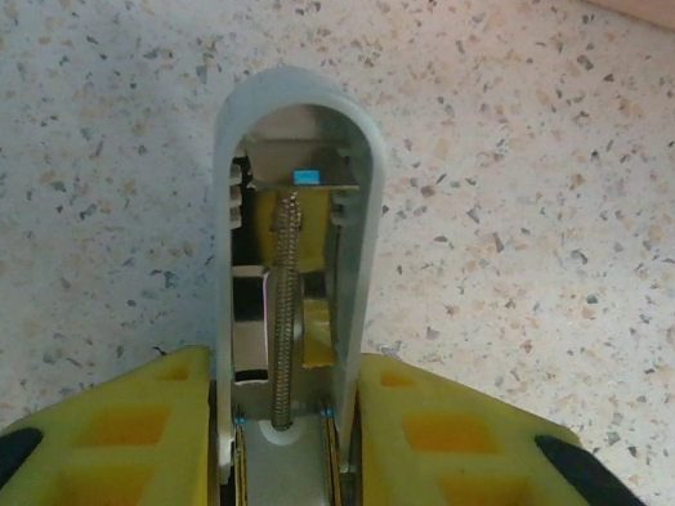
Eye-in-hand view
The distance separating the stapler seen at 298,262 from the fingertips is 2.8 cm.
